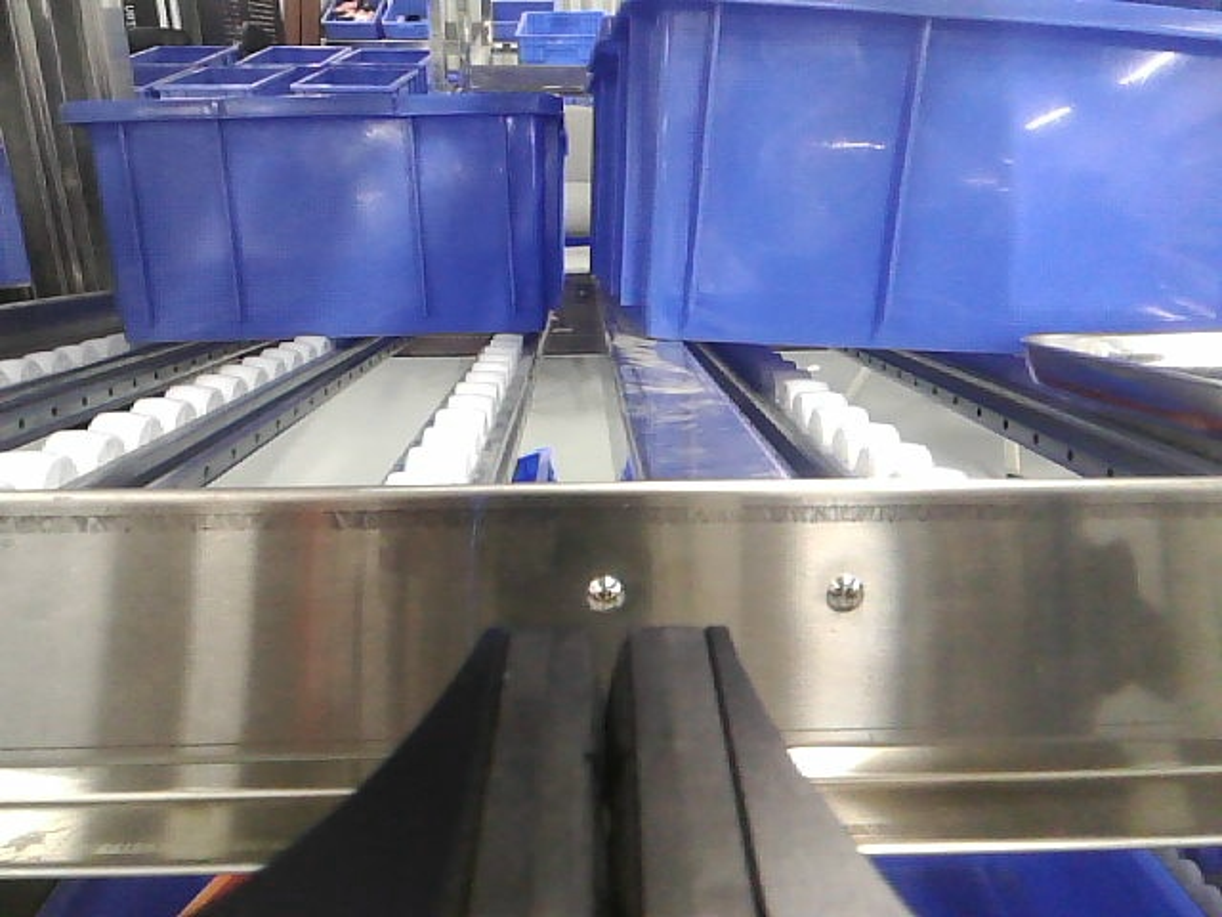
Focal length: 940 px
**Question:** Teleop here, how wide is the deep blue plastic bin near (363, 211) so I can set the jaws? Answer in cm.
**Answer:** 16.9 cm

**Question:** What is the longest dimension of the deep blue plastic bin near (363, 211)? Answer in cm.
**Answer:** 33.4 cm

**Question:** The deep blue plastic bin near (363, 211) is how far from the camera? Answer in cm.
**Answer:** 69.3 cm

